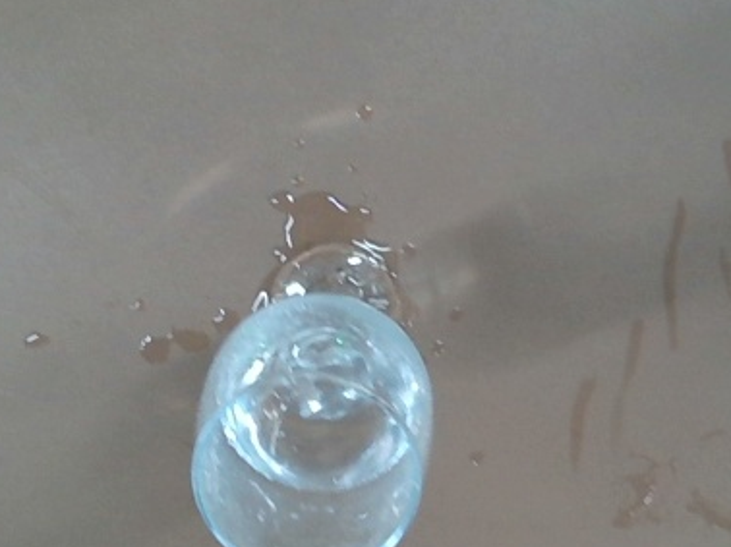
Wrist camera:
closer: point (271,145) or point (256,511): Point (256,511)
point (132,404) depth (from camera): 0.41 metres
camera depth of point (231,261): 0.39 metres
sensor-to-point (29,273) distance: 0.39 metres
